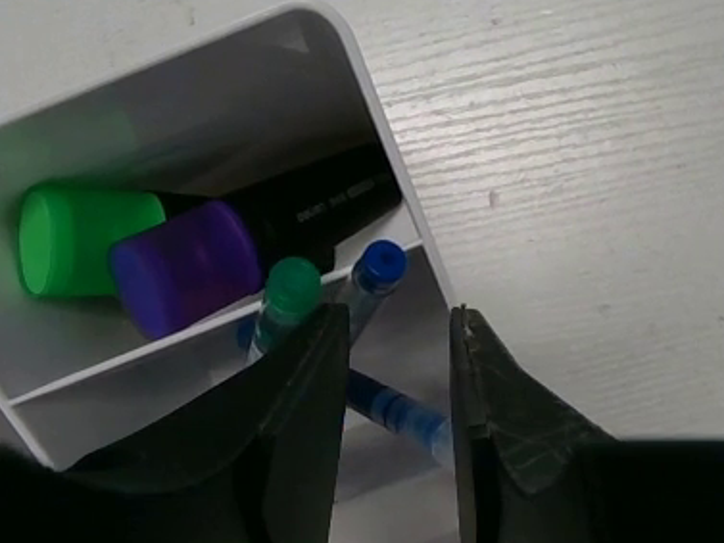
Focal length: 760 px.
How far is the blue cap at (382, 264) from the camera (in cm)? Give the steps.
True size ≈ 1.1 cm
Edges: (367, 288), (397, 243)
Size in pixels = sqrt((397 - 367)^2 + (288 - 243)^2) = 54 px
Depth = focal length * true size / size in pixels = 760 * 1.1 / 54 = 15.5 cm
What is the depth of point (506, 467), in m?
0.073
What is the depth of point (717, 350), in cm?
26.3
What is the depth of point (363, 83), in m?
0.139
